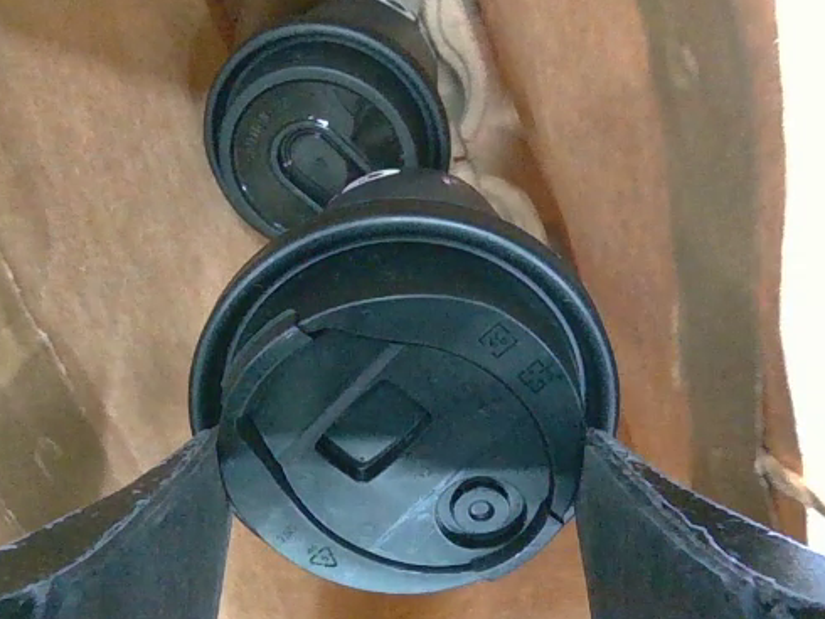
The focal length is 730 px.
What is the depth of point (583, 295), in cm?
13.9
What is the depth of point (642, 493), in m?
0.104
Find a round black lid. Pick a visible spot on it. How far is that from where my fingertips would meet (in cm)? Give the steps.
Where the fingertips would meet: at (404, 444), depth ≈ 15.0 cm
Round black lid: at (403, 392), depth ≈ 13.3 cm
Ahead = object depth − fingertip depth = 13.3 − 15.0 = -1.7 cm
Right of the fingertips ≈ 0.0 cm
Down from the fingertips ≈ -1.1 cm
Straight-line distance = √(ahead² + right² + down²) = √((-1.7)² + 0.0² + (-1.1)²) = 2.0 cm
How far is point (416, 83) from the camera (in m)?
0.210
